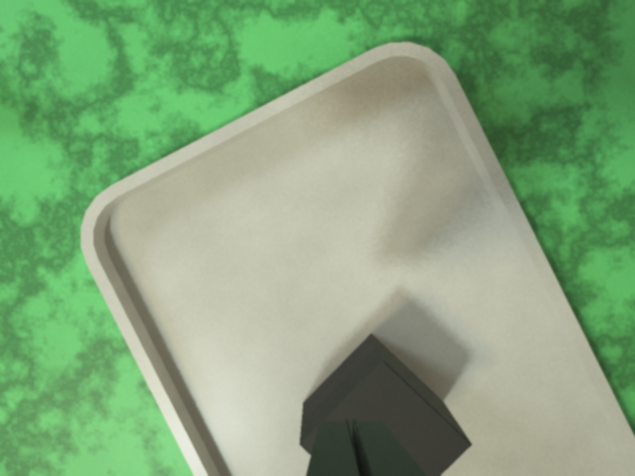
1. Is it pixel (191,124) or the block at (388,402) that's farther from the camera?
Pixel (191,124).
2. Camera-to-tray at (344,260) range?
19.5 cm.
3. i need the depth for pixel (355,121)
19.3 cm.
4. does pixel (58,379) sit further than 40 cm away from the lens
No.
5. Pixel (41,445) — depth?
20.2 cm.
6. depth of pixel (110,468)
20.2 cm.
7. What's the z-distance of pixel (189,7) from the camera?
19.4 cm.
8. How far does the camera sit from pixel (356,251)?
19.5 cm.
